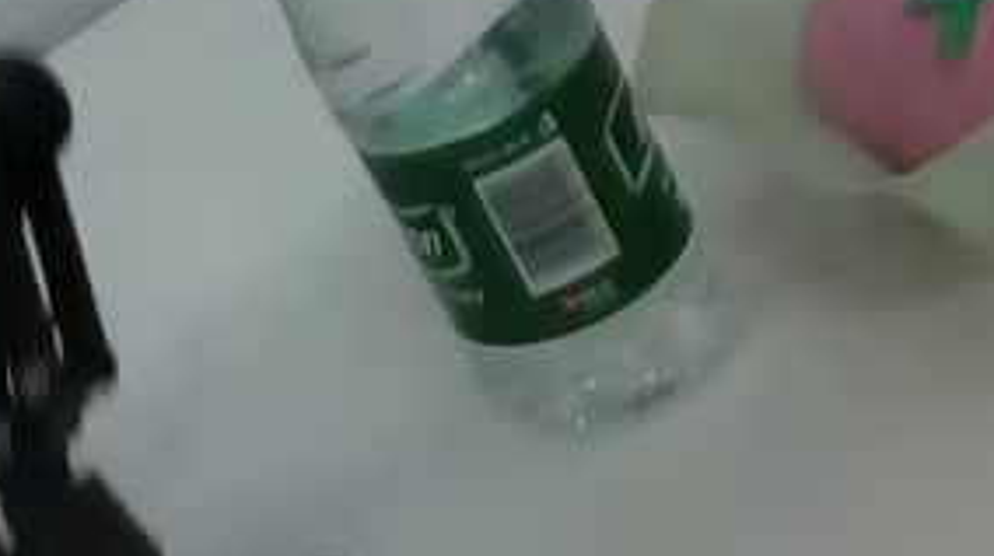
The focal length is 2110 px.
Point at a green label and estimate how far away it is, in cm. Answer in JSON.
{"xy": [547, 218], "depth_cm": 43.7}
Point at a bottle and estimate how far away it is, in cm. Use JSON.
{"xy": [453, 43], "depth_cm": 42.3}
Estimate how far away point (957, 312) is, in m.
0.443
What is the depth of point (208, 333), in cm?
59.9
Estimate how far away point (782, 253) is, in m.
0.491
